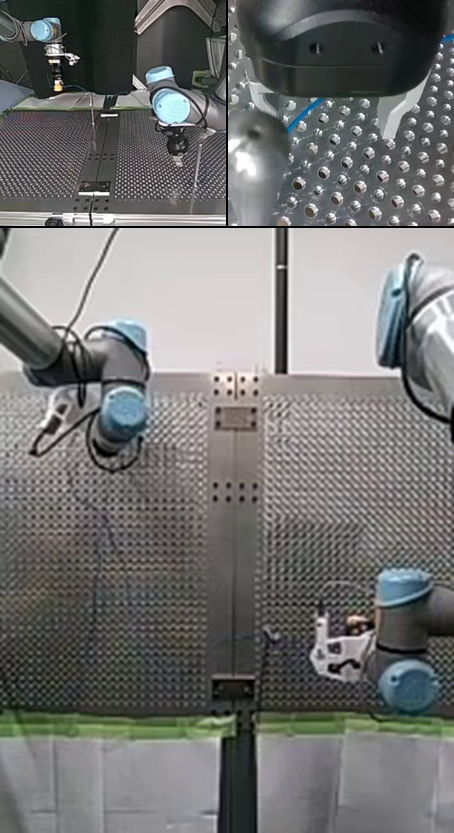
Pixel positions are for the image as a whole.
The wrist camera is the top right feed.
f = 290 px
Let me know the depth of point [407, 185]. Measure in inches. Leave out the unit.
8.6

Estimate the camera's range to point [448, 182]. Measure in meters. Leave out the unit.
0.230

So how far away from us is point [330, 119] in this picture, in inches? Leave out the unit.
9.0

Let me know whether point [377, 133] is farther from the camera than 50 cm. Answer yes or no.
no

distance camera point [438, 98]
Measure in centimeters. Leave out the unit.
27.0

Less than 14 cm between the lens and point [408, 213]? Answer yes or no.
no

